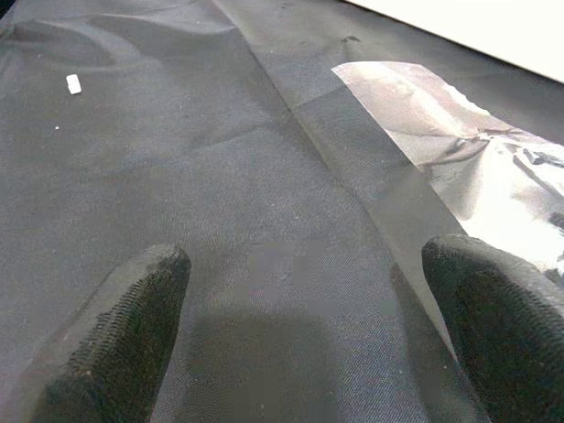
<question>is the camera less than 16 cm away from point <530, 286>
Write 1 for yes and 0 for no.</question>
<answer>1</answer>
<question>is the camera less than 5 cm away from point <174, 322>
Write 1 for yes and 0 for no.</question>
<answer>0</answer>
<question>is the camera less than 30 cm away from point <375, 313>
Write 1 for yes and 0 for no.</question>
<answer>1</answer>
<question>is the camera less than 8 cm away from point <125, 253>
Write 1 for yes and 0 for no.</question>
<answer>0</answer>
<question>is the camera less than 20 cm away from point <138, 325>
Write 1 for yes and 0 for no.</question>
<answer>1</answer>
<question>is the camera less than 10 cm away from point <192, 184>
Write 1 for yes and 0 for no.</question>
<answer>0</answer>
